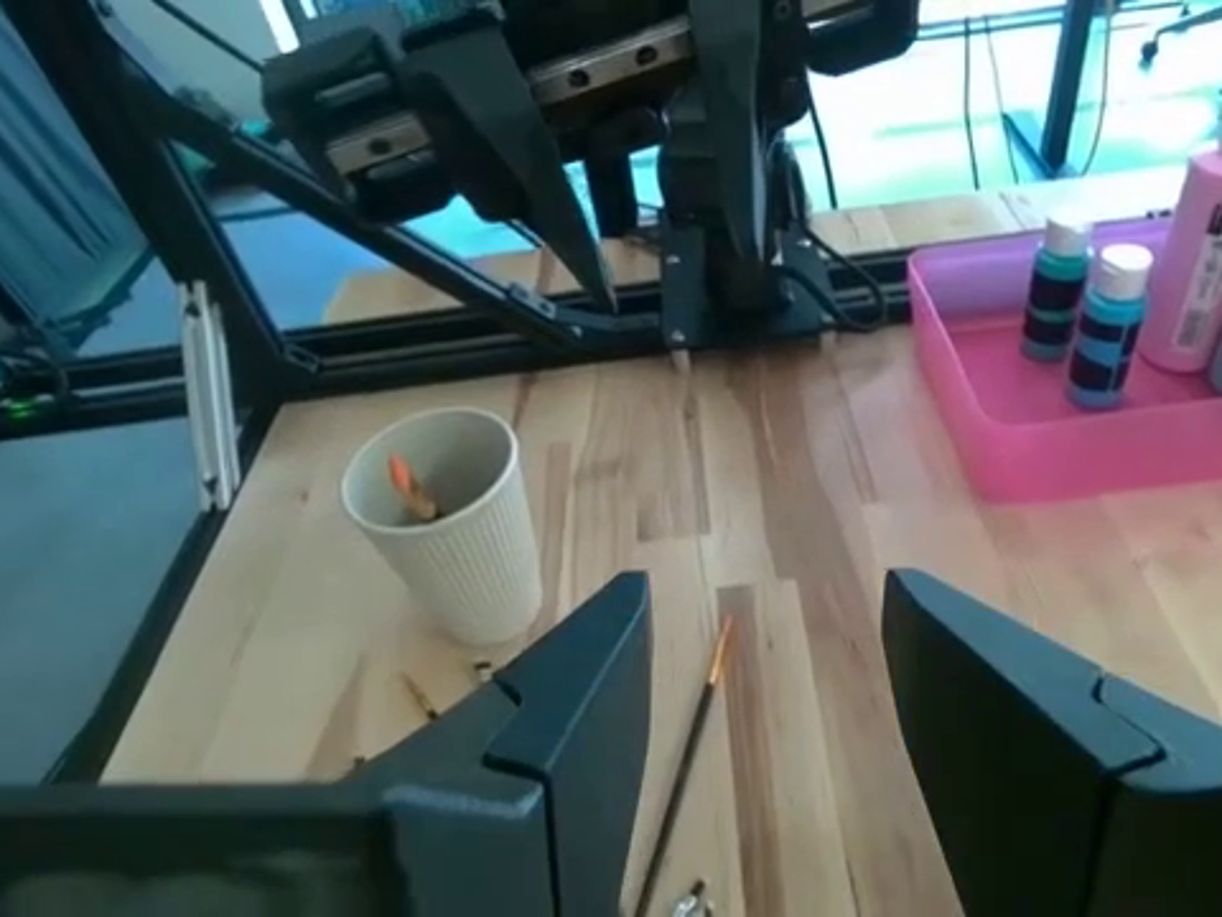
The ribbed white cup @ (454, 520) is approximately 7.5 cm in width.
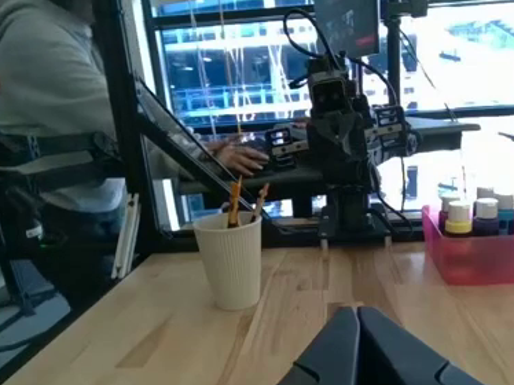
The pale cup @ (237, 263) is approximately 6.9 cm in width.
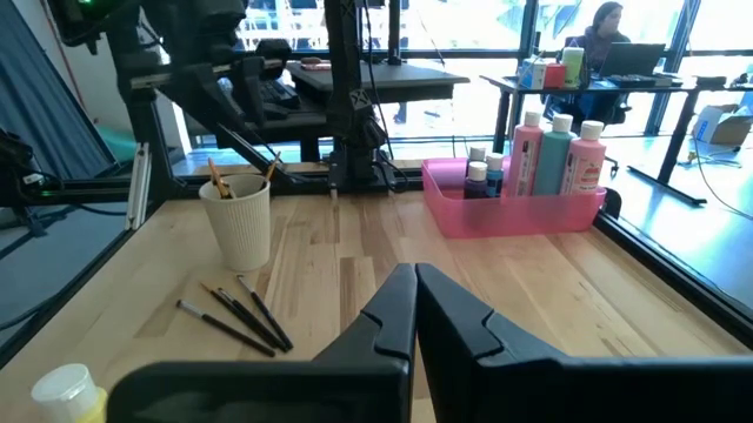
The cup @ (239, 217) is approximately 6.9 cm in width.
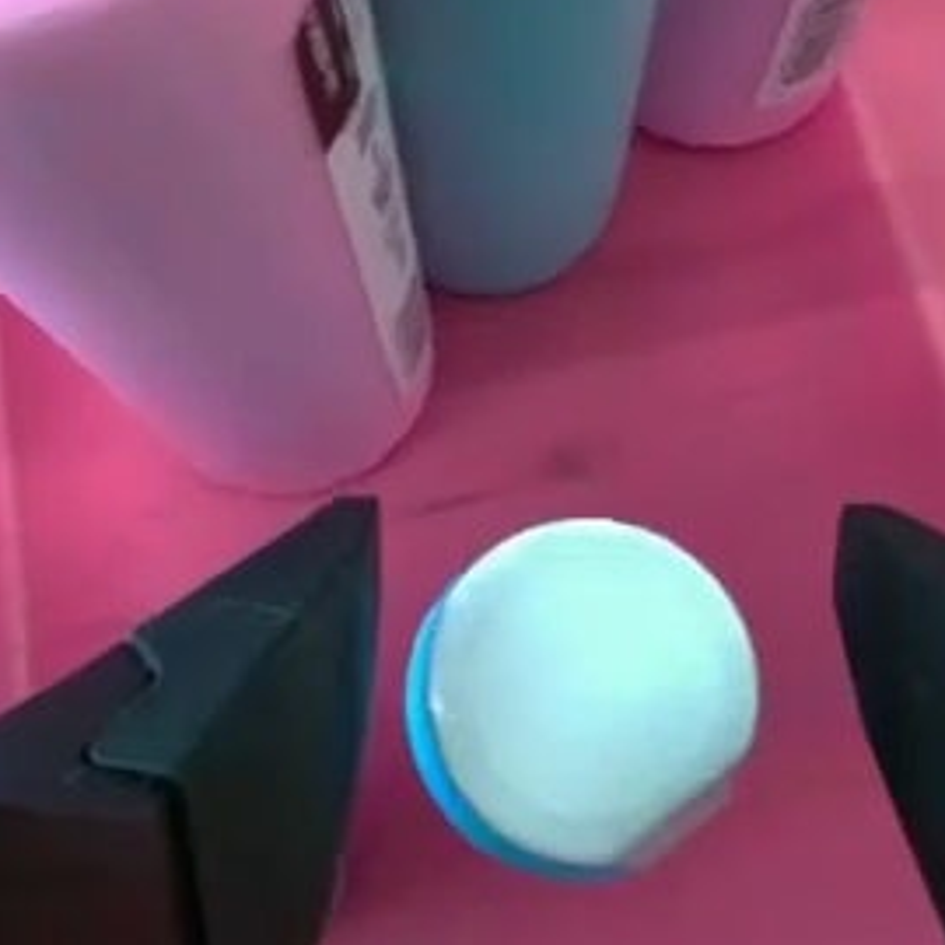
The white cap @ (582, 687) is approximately 2.7 cm in width.
